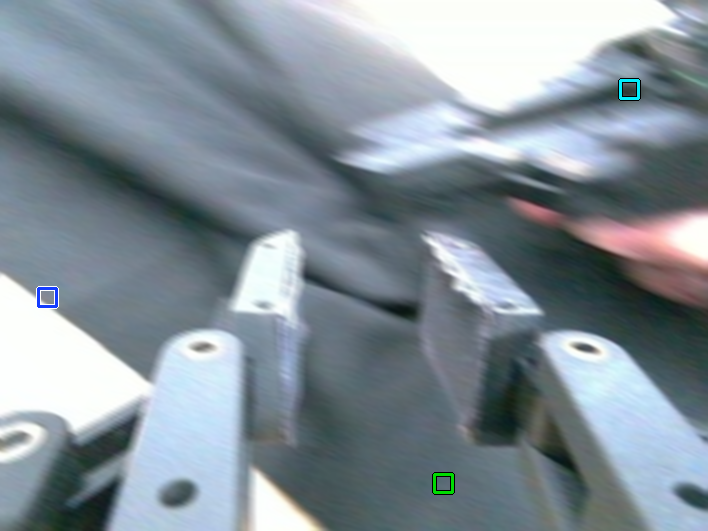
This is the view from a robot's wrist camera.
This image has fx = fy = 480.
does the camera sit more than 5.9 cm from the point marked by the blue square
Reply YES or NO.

YES

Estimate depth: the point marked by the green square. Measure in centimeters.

14.4 cm

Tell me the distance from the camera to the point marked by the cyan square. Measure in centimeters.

15.5 cm

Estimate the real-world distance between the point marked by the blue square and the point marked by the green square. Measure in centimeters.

12.6 cm

